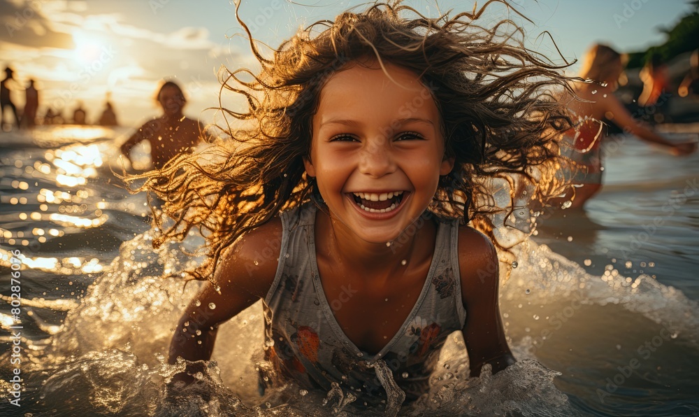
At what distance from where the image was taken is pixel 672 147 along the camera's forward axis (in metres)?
6.11

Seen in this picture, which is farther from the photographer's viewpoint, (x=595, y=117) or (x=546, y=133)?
(x=595, y=117)

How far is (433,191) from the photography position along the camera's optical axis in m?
2.34

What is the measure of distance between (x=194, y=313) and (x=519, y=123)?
178 centimetres

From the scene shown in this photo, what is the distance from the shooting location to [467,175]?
9.53 feet

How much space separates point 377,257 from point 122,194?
16.0 ft

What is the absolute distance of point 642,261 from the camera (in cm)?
486

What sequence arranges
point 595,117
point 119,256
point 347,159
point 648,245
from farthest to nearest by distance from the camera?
point 595,117
point 648,245
point 119,256
point 347,159

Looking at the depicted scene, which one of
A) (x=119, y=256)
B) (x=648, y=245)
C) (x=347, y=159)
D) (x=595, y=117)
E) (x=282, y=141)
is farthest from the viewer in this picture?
(x=595, y=117)

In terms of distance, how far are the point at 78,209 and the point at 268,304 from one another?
389cm

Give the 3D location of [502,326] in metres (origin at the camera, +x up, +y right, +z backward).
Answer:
(-0.56, 0.72, -2.74)

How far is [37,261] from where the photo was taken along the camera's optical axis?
14.0ft

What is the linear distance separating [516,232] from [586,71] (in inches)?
114

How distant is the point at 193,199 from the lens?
3.04 metres

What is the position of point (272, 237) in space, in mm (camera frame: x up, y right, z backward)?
(-130, -347, -2598)

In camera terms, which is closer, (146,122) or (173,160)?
(173,160)

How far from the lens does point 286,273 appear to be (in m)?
2.58

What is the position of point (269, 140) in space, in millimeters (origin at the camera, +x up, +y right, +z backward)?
(322, -378, -2730)

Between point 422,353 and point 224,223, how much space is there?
1187 mm

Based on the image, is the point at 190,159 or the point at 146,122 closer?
the point at 190,159

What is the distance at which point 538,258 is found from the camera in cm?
491

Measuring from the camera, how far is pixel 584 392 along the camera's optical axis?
3.09 metres

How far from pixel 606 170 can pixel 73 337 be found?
35.2ft
